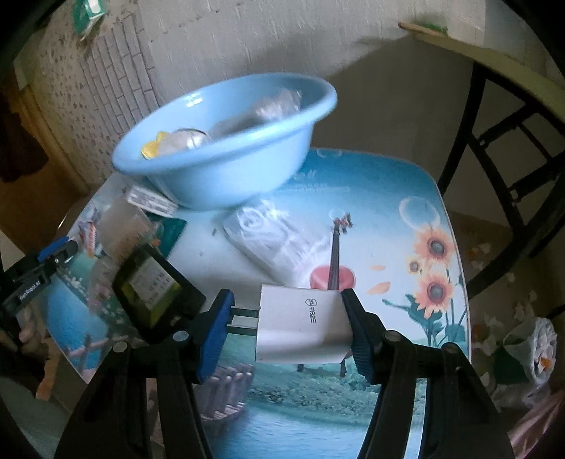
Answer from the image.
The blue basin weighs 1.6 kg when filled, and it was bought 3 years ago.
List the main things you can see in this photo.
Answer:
Blue basin, white charger, plastic packets, patterned table, gripper
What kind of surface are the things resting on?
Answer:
A blue table with a flower design
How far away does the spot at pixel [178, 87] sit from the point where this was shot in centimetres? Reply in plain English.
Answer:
Close to 61 centimeters.
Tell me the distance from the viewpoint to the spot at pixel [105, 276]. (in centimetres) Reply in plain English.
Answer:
The depth is 16 centimeters.
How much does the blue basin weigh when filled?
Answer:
1.6 kg
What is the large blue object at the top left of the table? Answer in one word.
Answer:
Basin
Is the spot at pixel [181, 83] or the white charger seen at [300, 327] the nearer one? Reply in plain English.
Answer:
The white charger seen at [300, 327] is nearer.
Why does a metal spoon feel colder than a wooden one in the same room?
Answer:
Metal conducts heat away from your hand faster than wood does.
